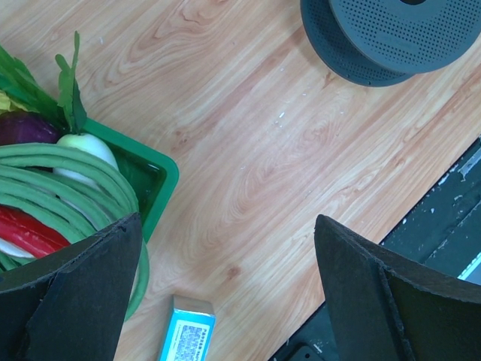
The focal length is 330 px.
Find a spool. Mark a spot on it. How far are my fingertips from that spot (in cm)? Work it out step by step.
Where the fingertips would meet: pixel (227, 221), depth ~ 14.9 cm
Spool: pixel (382, 40), depth ~ 33.7 cm
Forward = object depth - fingertip depth = 33.7 - 14.9 = 18.8 cm
Right of the fingertips ~ 16.1 cm
Down from the fingertips ~ -16.6 cm
Distance = sqrt(forward**2 + right**2 + down**2) = sqrt(18.8**2 + 16.1**2 + (-16.6)**2) = 29.8 cm
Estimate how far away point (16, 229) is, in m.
0.278
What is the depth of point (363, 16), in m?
0.331
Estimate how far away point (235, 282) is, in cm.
39.6
